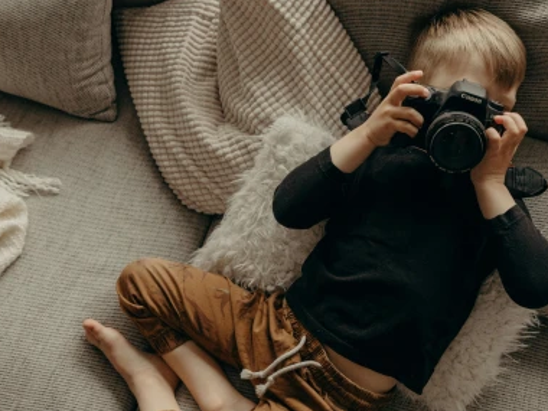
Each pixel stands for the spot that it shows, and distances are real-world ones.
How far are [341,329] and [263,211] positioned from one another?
227mm

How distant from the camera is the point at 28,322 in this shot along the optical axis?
1.10m

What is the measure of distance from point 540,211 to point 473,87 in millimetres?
283

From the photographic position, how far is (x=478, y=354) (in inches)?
39.6

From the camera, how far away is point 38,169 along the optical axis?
125cm

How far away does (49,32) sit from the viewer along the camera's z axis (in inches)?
45.7

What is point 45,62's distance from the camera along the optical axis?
1.19m

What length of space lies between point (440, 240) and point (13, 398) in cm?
71

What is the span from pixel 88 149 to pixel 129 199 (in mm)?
136

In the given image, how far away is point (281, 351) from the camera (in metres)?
1.03

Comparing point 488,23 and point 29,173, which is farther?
point 29,173

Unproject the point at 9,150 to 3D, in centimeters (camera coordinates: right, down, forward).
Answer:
(-49, -10, 124)

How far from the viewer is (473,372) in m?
1.00

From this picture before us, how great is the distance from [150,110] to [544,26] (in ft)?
2.27

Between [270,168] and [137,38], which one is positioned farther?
[137,38]

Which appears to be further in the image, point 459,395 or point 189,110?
point 189,110

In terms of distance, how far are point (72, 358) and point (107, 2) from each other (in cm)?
62

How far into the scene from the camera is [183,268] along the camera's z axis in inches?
43.4

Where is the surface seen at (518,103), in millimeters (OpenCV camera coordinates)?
(396, -165, 1055)

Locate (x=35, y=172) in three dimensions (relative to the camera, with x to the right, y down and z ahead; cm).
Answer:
(-45, -6, 125)

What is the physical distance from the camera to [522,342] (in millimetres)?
1096
